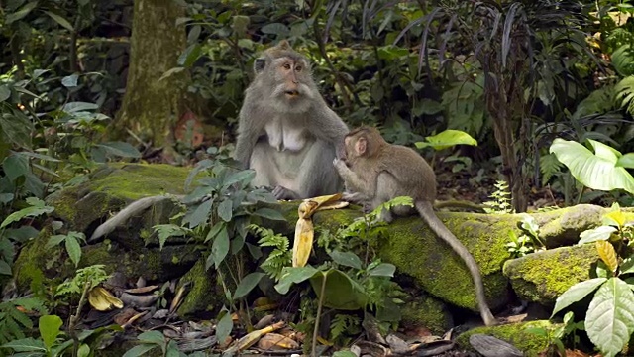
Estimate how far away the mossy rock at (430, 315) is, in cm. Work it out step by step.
Opposite edges: (401, 309), (453, 320)
Real size ≈ 28.8 cm
Apparent size = √((453 - 401)² + (320 - 309)²) = 53 px
Focal length ≈ 910 px
Depth = focal length × real size / apparent size = 910 × 28.8 / 53 = 494.5 cm
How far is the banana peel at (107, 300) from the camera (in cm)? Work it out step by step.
Opposite edges: (93, 287), (121, 308)
Real size ≈ 20.8 cm
Apparent size = √((121 - 93)² + (308 - 287)²) = 35 px
Depth = focal length × real size / apparent size = 910 × 20.8 / 35 = 540.8 cm
